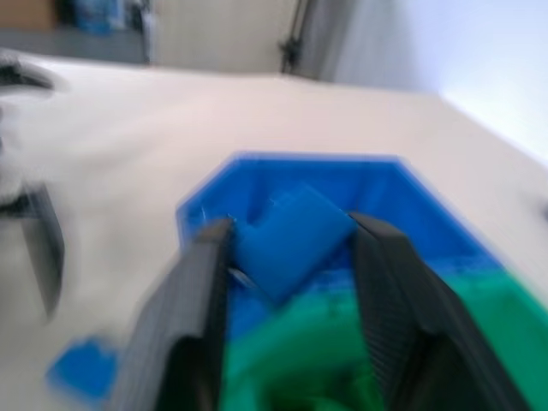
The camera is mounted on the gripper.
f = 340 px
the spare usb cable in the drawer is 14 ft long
Q1. Is the spot at (237, 177) at a shallower depth than the spot at (323, 266)? (yes/no)
A1. No

Q2. Find the distance between the blue block at pixel (291, 235) and the camera. Use a full sentence.
A2. The camera's distance to the blue block at pixel (291, 235) comes out to 9.0 cm.

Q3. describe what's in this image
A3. A blurry wrist-cam view of a dark two-finger gripper holding a blue block over blue and green bins on a pale table, with another small blue piece lying to the left.

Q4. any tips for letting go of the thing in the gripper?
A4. lower it into a bin before opening the jaws

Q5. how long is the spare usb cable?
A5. The spare usb cable is 14 ft long.

Q6. Estimate depth: the blue bin at pixel (390, 184). Use a full sentence.
A6. The blue bin at pixel (390, 184) sits 28.5 cm from the camera.

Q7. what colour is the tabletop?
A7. off-white

Q8. I need to know: is the spot at (532, 333) over 9 cm from the camera? (yes/no)
A8. Yes

